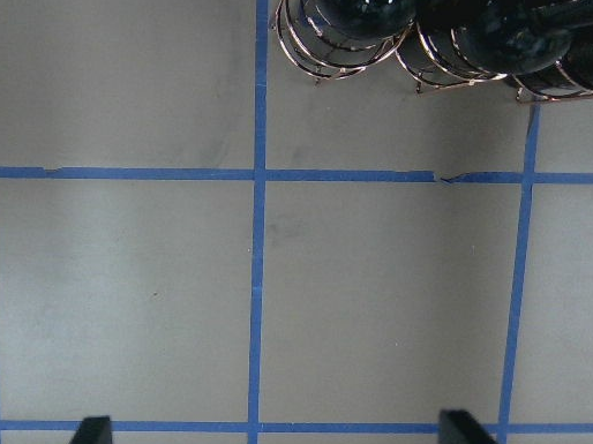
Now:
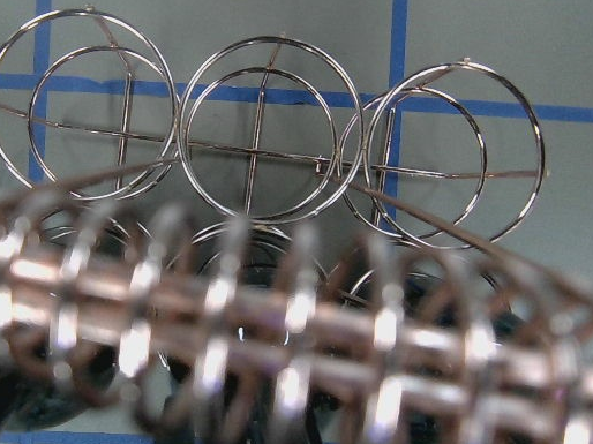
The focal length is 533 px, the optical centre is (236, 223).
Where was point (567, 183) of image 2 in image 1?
out of view
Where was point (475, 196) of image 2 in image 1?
out of view
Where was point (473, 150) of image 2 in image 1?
out of view
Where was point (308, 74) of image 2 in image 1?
out of view
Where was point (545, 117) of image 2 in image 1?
out of view
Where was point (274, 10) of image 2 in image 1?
out of view
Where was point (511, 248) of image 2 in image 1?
out of view
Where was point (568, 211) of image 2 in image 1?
out of view
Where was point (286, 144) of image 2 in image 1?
out of view
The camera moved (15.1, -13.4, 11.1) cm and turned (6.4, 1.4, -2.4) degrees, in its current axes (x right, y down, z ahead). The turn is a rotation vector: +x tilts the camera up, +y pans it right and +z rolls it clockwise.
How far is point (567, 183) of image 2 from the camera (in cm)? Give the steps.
In image 1: out of view, so can't triangulate
Depth by eye ~ 36.1 cm
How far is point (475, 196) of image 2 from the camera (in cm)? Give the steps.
In image 1: out of view, so can't triangulate
Depth by eye ~ 35.1 cm
